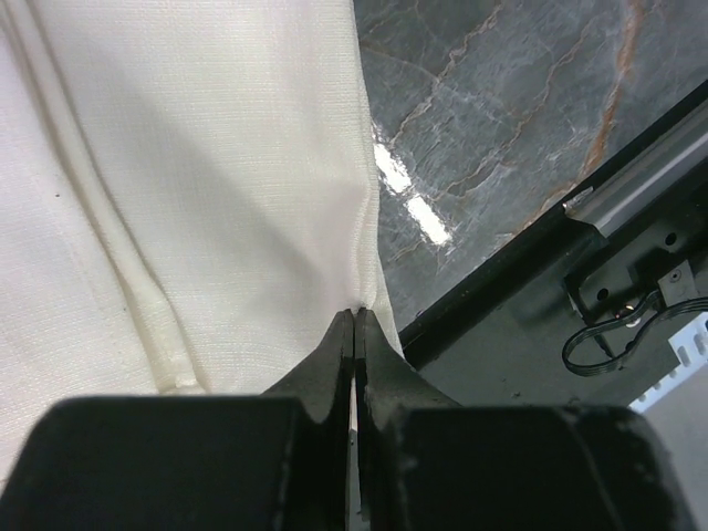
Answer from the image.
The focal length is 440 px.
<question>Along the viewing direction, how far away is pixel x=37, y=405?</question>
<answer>0.16 m.</answer>
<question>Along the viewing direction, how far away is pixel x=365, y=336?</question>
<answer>0.12 m.</answer>
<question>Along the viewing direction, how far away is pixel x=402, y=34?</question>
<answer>0.15 m.</answer>
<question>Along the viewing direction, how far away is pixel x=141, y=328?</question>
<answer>0.16 m.</answer>
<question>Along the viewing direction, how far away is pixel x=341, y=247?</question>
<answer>0.16 m.</answer>
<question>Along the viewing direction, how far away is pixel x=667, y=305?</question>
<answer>0.21 m.</answer>
